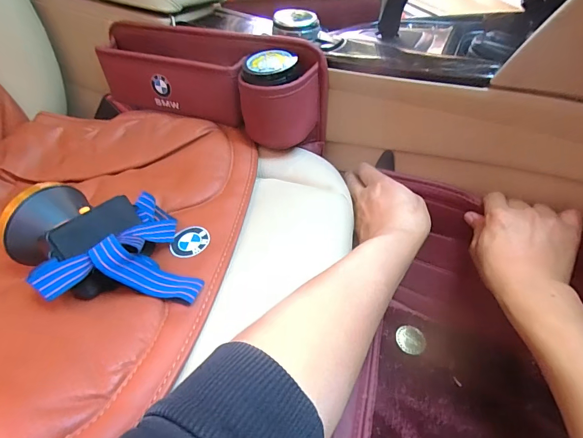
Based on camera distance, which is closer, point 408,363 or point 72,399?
point 72,399

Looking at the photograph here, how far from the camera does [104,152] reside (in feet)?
1.578

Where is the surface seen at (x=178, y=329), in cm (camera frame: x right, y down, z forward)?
(-8.9, 8.7, 29.0)

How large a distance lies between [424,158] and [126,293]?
1.202 ft

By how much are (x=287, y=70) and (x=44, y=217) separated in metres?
0.278

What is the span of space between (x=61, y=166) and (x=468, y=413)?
596mm

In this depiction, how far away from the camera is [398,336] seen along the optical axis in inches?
19.88

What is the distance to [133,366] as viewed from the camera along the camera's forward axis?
0.264 m

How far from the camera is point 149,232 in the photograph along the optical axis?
1.086ft

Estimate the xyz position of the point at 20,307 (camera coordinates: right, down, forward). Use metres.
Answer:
(-0.221, 0.073, 0.301)

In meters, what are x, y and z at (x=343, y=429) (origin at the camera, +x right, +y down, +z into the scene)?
(0.061, 0.248, 0.433)

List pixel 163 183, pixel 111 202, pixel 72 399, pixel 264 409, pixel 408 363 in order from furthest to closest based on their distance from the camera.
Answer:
pixel 408 363, pixel 163 183, pixel 111 202, pixel 72 399, pixel 264 409

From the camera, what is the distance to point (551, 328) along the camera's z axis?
0.296 m

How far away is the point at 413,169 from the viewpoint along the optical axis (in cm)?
46.7

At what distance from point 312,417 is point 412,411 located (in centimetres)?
31.6

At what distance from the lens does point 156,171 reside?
1.457ft

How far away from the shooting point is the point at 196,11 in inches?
20.99

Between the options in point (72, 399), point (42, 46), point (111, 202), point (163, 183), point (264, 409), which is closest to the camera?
point (264, 409)

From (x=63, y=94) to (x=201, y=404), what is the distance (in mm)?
605

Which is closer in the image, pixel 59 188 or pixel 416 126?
pixel 59 188

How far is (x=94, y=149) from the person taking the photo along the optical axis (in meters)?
0.483

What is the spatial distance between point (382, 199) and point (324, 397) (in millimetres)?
237

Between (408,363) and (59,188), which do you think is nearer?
(59,188)
